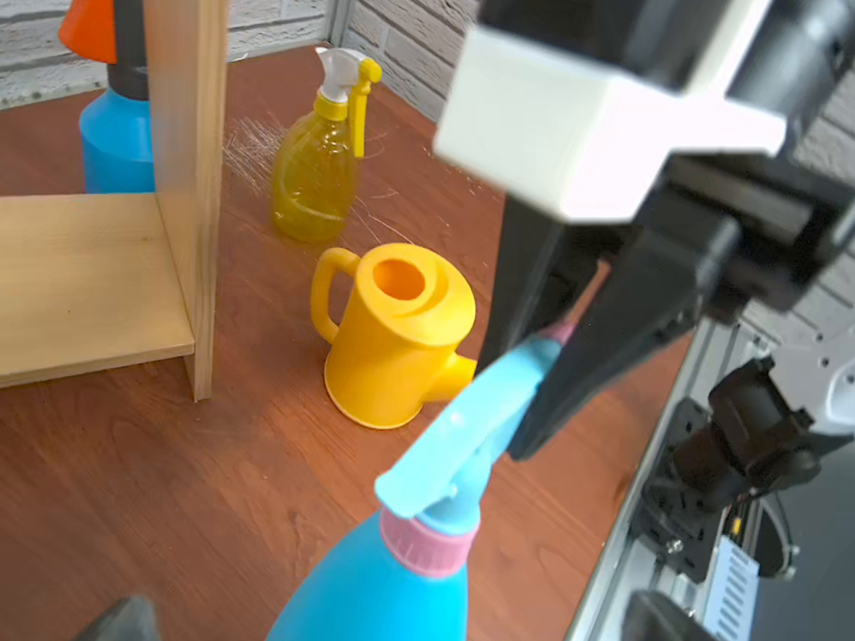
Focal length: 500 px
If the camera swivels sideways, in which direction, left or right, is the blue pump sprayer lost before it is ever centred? Right.
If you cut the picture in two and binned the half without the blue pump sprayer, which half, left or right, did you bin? Right.
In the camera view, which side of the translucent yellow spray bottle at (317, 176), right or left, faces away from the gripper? Left.
